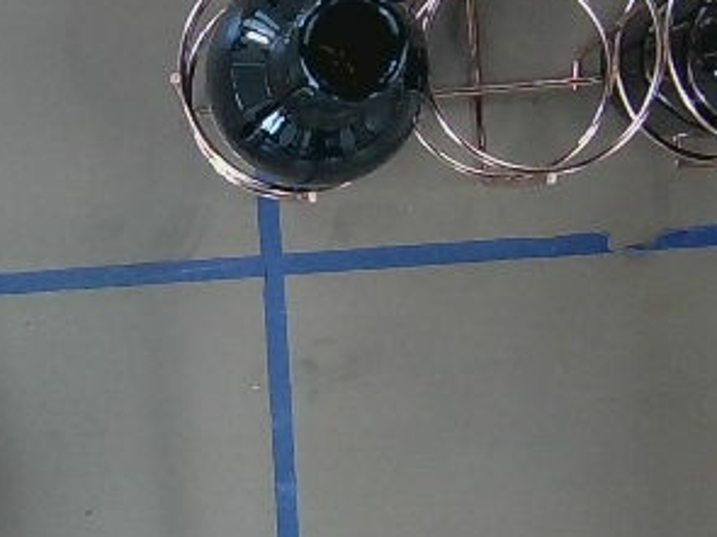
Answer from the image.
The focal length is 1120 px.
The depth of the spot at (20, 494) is 20.2 inches.
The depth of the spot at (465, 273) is 20.8 inches.
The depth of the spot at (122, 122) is 20.1 inches.
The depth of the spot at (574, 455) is 21.1 inches.
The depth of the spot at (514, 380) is 20.9 inches.
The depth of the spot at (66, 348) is 20.1 inches.
